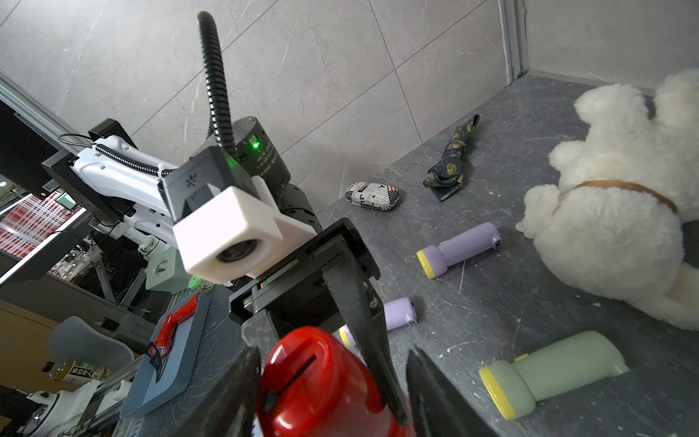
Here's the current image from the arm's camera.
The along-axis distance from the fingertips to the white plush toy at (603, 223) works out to 5.9 inches.
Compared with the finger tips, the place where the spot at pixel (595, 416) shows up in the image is lower.
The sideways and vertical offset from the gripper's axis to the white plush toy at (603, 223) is 10.2 inches to the right and 0.9 inches down.
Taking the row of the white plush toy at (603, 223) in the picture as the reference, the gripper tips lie below it.
